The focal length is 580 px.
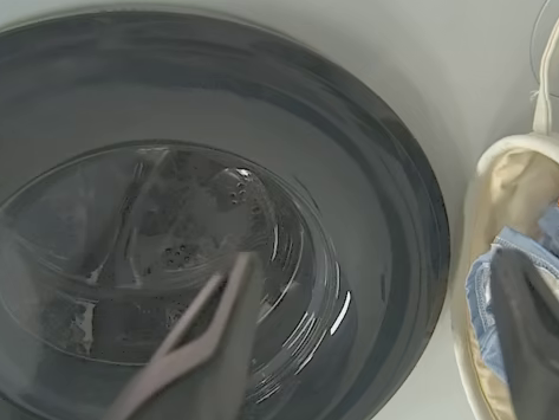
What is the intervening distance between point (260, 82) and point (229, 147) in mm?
61

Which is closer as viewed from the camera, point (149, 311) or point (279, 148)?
point (279, 148)

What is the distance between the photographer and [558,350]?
78 millimetres

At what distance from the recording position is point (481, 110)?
1.531 feet

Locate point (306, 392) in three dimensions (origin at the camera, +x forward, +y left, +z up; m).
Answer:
(0.594, -0.028, -0.182)

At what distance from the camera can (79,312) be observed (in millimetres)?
537

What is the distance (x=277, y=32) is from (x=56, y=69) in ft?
0.455

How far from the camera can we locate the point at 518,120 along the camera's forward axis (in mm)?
474

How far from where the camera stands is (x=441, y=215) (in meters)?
0.459

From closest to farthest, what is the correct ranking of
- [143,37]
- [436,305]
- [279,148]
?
1. [143,37]
2. [279,148]
3. [436,305]

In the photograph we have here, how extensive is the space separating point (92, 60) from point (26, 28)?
0.040 m

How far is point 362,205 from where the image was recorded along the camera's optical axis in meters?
0.460

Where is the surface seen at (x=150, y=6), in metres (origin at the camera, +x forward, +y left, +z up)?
(0.403, 0.086, 0.137)

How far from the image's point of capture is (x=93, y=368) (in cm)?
56.5

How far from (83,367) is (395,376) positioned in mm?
283

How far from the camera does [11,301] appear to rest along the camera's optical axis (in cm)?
50.9

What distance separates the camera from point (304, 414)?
23.50 inches

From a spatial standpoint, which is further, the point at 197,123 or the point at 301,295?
the point at 301,295

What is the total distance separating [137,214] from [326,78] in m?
0.210

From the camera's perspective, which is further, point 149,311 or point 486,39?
point 149,311

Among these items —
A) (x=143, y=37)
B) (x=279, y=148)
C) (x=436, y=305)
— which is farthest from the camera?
(x=436, y=305)

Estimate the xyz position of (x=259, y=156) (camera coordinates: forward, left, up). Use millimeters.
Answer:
(440, 15, 39)

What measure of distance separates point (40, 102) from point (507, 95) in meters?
0.347
